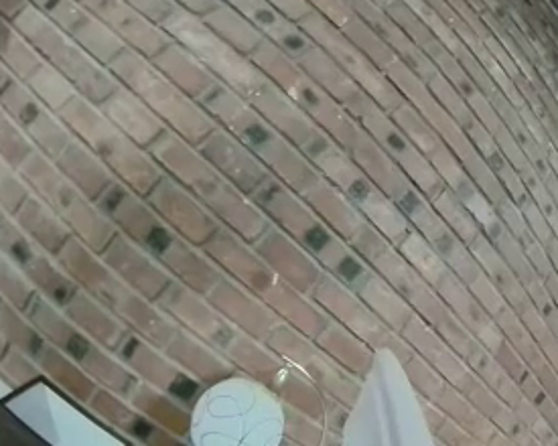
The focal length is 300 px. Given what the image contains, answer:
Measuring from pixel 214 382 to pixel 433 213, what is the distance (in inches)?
20.49

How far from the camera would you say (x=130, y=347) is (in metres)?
0.50

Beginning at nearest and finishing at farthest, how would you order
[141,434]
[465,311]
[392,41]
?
[141,434] → [465,311] → [392,41]

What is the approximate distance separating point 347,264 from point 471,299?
0.29m

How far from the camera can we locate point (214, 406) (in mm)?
361

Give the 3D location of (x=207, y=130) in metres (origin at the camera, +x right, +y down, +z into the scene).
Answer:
(-0.122, -0.157, 0.555)

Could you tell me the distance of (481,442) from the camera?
1.632ft

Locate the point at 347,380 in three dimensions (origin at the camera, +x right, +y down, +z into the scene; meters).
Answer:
(0.118, 0.290, 0.509)

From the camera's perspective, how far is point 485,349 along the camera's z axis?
532 millimetres

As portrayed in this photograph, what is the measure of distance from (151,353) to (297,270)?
0.29 meters

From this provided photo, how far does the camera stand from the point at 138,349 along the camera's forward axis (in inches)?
19.69

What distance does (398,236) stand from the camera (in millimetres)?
552

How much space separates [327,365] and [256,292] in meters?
0.19

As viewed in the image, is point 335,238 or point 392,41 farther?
point 392,41

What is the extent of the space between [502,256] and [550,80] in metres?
0.55

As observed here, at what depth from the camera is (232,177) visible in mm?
547

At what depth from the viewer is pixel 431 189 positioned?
0.57 metres

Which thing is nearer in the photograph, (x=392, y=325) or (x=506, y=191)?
(x=392, y=325)

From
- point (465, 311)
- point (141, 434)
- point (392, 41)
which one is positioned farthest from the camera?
point (392, 41)

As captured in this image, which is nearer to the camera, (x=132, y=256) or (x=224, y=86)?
(x=132, y=256)

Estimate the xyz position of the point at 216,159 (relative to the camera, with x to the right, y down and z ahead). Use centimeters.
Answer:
(-10.5, -10.7, 55.0)

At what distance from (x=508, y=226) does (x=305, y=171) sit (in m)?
0.46

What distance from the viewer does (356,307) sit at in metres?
0.53
